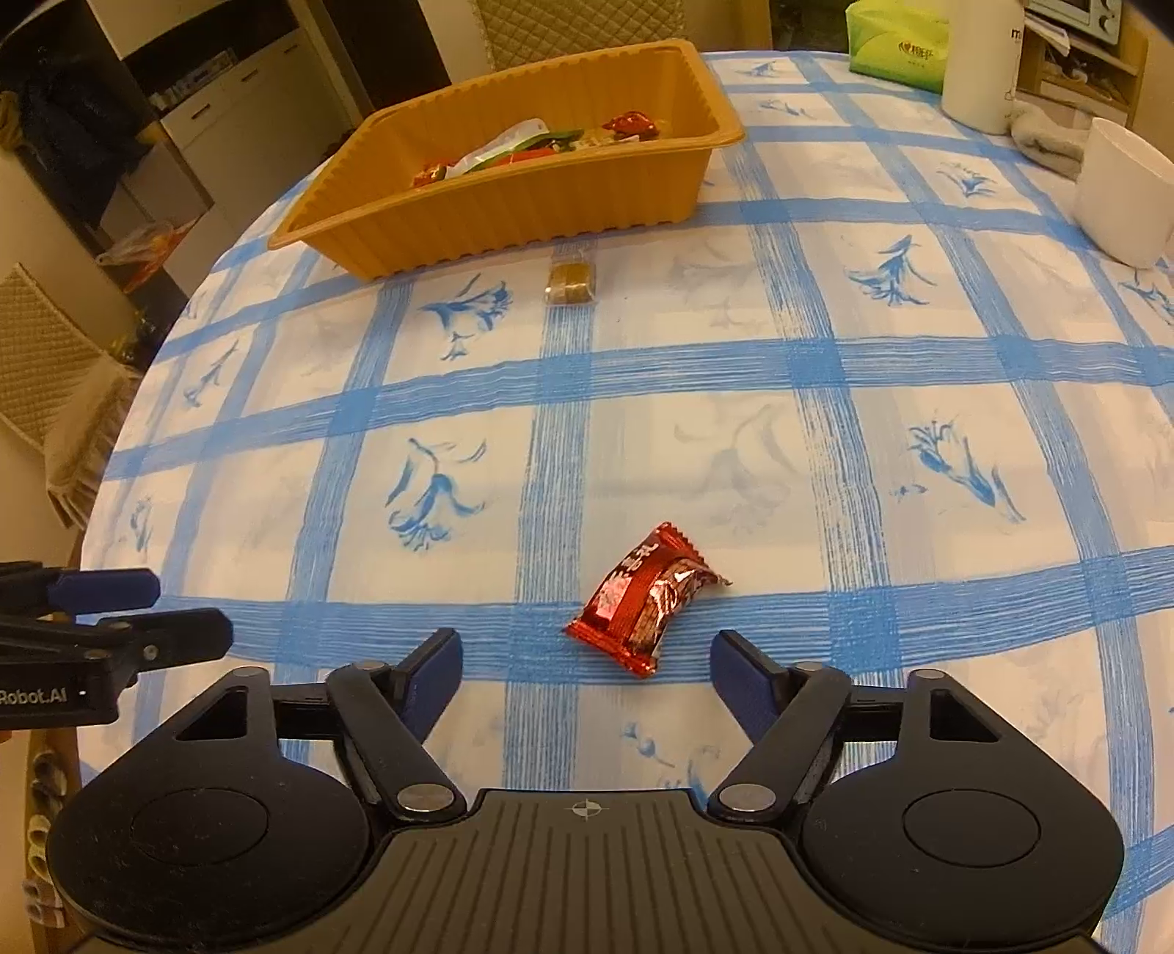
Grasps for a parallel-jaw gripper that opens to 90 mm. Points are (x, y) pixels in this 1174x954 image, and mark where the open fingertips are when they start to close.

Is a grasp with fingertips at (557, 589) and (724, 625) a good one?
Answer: Yes

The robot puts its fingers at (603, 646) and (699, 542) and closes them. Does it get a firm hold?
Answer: No

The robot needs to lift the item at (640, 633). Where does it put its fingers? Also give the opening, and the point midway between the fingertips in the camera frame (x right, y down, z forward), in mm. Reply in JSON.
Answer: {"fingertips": [[595, 558], [707, 644]], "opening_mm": 50, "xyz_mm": [21, 31, 183]}

